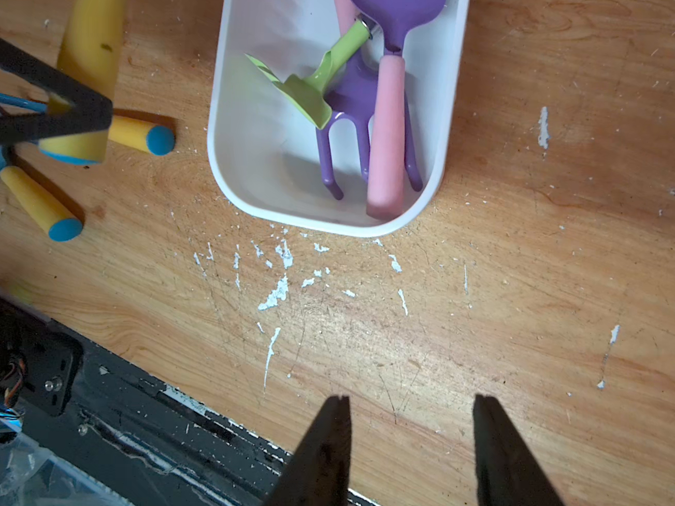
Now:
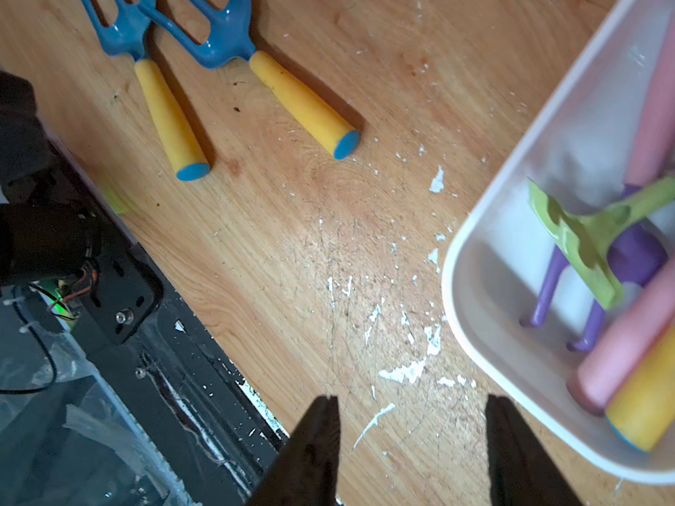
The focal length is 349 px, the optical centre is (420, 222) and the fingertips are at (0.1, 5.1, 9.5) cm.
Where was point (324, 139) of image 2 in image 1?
[140, 143]
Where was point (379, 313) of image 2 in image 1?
[239, 258]
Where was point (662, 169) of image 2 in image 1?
[354, 19]
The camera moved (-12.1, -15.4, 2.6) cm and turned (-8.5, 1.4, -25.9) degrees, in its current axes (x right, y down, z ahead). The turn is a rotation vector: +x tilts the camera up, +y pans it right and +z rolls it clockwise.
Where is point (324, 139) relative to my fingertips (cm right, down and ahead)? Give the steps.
Match in image 1: (140, 143)
Lens distortion: small
Without the rotation = (140, 143) rotated by (8.5, -1.4, 25.9) degrees = (185, -45)
Shift in y = -45 − 139 = -184 px
Pixels from centre = -45 − 222 = -267 px
Depth = (focal length × move down − pixels from centre × move ahead) ÷ shift = (349 × (-15.4) − (-267) × 2.6) ÷ (-184) = (-5374.6 − (-694.2)) ÷ (-184) = -4680.4 ÷ (-184) = 25.4 cm
Right of the camera ≈ -7.0 cm
Down from the camera ≈ -5.6 cm
From the fingertips = (right, down, depth) − fingertips = (-7.0, -5.6, 25.4) − (0.1, 5.1, 9.5) = (-7.1, -10.7, 15.9) cm
Would the fingertips close on that exact spot? no
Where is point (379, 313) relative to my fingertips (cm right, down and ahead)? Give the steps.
Match in image 1: (239, 258)
Lens distortion: small
Without the rotation = (239, 258) rotated by (8.5, -1.4, 25.9) degrees = (240, 121)
Shift in y = 121 − 313 = -192 px
Pixels from centre = 121 − 222 = -101 px
Depth = (focal length × move down − pixels from centre × move ahead) ÷ shift = (349 × (-15.4) − (-101) × 2.6) ÷ (-192) = (-5374.6 − (-262.6)) ÷ (-192) = -5112 ÷ (-192) = 26.6 cm
Right of the camera ≈ -3.2 cm
Down from the camera ≈ 6.4 cm
From the fingertips = (right, down, depth) − fingertips = (-3.2, 6.4, 26.6) − (0.1, 5.1, 9.5) = (-3.3, 1.3, 17.1) cm
Would the fingertips close on that exact spot? no
